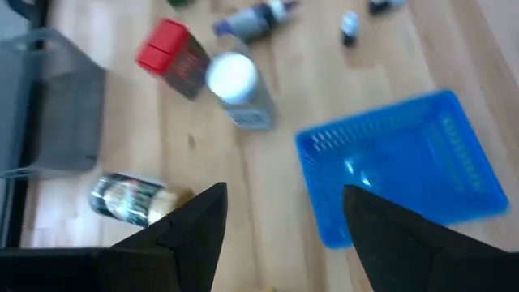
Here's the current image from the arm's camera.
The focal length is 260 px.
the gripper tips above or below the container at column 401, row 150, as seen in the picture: Below.
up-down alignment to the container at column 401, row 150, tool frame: Down: 0.05 meters.
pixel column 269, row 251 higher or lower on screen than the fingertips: Lower.
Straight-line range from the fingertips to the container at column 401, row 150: 0.23 meters.
